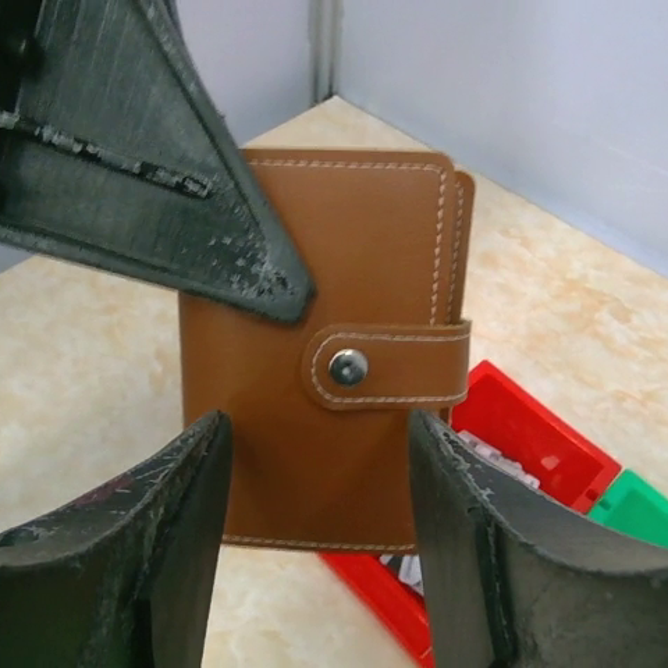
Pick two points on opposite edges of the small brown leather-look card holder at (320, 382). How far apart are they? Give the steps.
Real size: about 10.3 cm
Opposite edges: (319, 549), (328, 151)
Size in pixels = sqrt((328 - 319)^2 + (549 - 151)^2) = 398 px
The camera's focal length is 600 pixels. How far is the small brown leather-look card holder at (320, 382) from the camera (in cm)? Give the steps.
Depth = focal length * real size / size in pixels = 600 * 10.3 / 398 = 15.5 cm
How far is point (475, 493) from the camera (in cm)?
9.1
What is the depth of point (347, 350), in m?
0.148
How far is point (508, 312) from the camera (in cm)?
58.9
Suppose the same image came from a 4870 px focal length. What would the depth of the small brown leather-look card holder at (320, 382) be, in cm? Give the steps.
Depth = focal length * real size / size in pixels = 4870 * 10.3 / 398 = 126.0 cm
